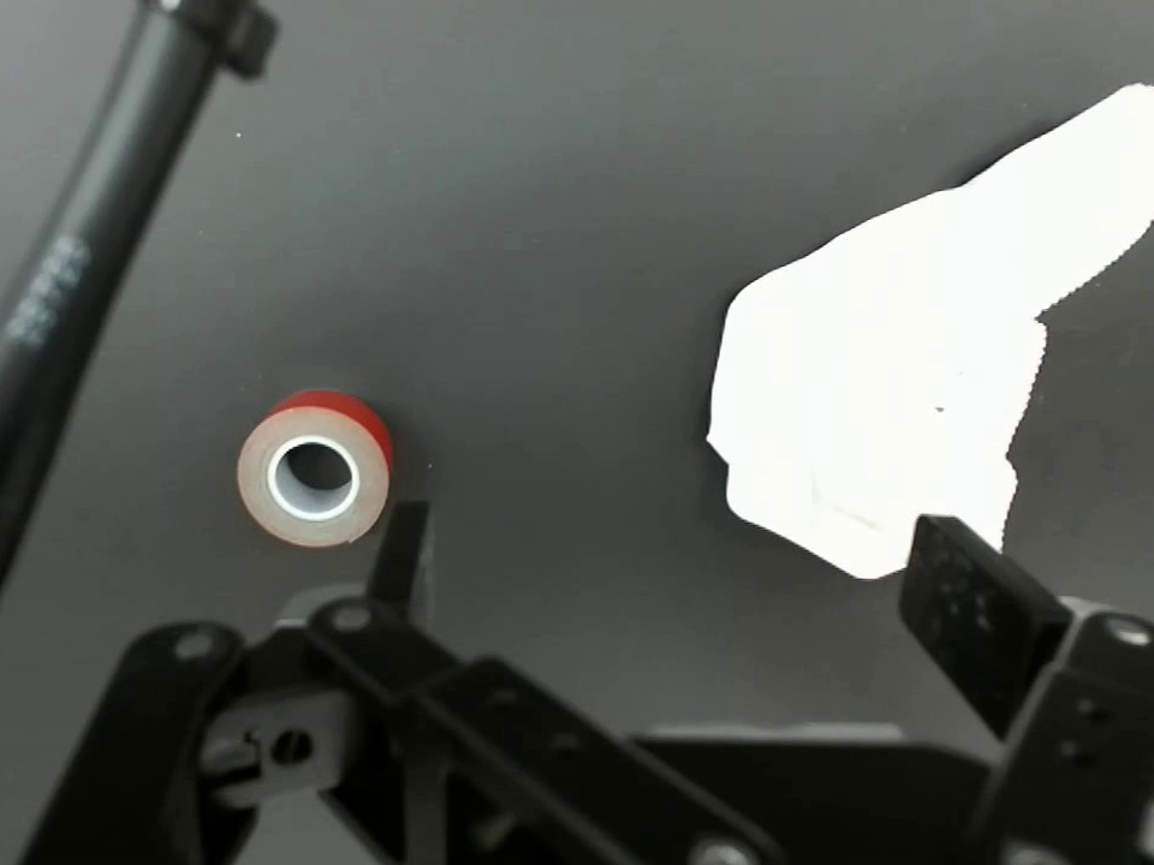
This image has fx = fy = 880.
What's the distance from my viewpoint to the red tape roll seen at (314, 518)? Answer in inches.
The red tape roll seen at (314, 518) sits about 12 in away.
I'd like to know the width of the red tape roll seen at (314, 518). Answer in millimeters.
Something like 53 mm.
